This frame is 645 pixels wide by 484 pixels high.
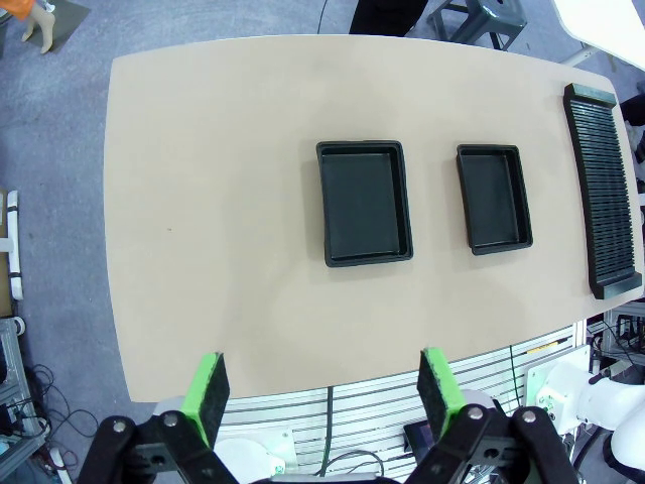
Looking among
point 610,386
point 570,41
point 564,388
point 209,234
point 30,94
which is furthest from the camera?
point 570,41

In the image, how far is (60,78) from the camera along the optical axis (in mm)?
1248

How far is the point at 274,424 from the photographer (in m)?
0.671

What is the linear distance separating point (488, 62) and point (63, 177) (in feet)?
5.254

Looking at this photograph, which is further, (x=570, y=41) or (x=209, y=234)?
(x=570, y=41)

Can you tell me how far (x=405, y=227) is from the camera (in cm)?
55.9

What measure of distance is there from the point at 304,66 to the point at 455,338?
53.5 cm

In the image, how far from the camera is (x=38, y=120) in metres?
1.238

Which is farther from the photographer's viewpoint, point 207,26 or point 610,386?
point 207,26

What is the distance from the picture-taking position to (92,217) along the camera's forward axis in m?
1.300

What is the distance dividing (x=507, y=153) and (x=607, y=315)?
1665 millimetres

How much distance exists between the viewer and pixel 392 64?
586 mm

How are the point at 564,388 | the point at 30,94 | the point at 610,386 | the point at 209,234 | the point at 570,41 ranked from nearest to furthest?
the point at 209,234
the point at 610,386
the point at 564,388
the point at 30,94
the point at 570,41

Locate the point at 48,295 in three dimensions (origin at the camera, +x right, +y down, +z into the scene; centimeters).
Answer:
(-120.7, 21.8, 126.7)

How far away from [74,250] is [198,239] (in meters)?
1.149

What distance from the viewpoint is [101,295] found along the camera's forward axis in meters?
1.308

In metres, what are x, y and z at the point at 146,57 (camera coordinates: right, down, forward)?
(-0.306, -0.328, 0.520)

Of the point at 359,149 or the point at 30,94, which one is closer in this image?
the point at 359,149

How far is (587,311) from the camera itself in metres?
0.646

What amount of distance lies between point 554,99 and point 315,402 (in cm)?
83.4

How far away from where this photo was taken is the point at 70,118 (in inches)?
49.91

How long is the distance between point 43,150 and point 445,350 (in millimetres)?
1726

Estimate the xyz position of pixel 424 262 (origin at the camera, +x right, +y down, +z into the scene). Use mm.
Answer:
(169, 27, 587)
